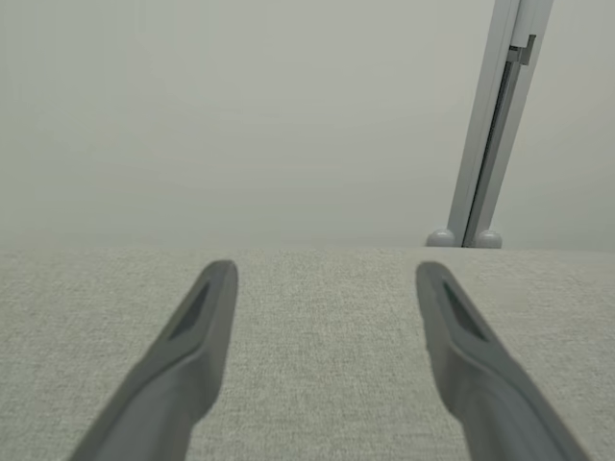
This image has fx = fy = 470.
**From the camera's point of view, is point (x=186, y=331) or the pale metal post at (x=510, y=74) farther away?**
the pale metal post at (x=510, y=74)

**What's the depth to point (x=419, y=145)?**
61 cm

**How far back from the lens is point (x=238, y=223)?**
66 cm

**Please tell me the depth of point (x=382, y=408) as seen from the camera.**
20 cm

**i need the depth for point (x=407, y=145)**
61 cm

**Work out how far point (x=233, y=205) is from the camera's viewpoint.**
65 cm

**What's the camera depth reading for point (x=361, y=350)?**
24 cm

